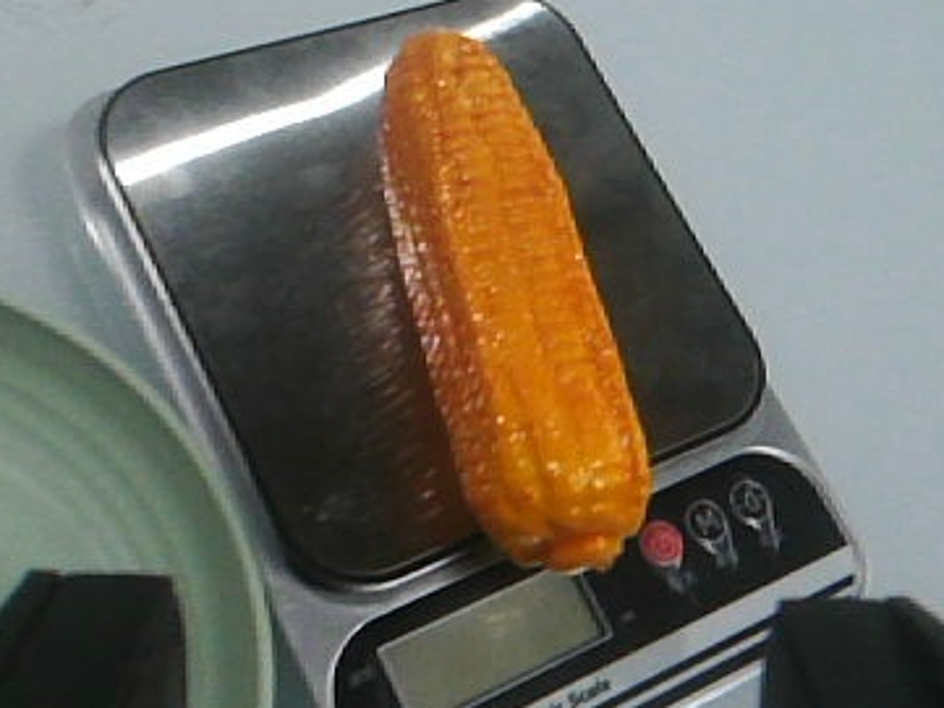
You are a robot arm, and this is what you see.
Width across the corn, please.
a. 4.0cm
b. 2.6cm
a.
